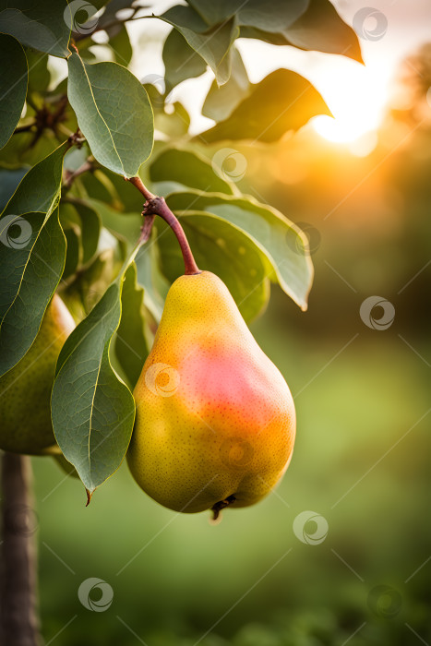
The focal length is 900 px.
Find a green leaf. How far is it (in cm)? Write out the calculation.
Location: (92, 396)
Edges: (89, 501), (122, 274)
Apparent size = sqrt((122 - 89)^2 + (501 - 274)^2) = 229 px
Real size ≈ 9.1 cm
Distance from the camera = focal length * real size / apparent size = 900 * 9.1 / 229 = 35.8 cm
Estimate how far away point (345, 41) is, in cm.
40.6
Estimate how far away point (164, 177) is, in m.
0.511
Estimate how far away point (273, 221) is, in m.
0.451
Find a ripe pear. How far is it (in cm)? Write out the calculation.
Location: (209, 406)
Edges: (201, 273), (214, 517)
Apparent size = sqrt((214 - 201)^2 + (517 - 273)^2) = 244 px
Real size ≈ 10.2 cm
Distance from the camera = focal length * real size / apparent size = 900 * 10.2 / 244 = 37.6 cm
